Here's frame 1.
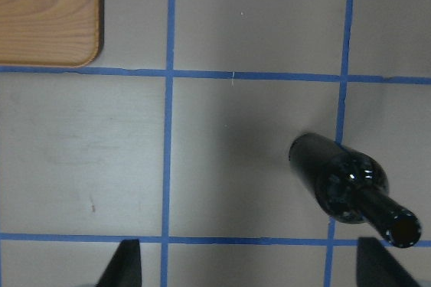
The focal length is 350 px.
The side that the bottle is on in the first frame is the right.
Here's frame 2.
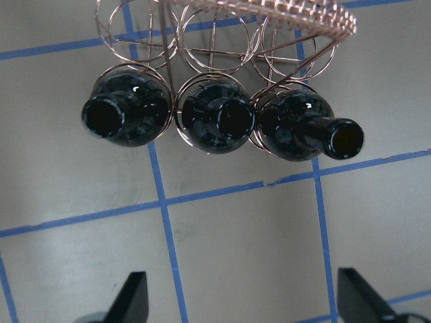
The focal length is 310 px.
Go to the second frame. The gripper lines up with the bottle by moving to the right.
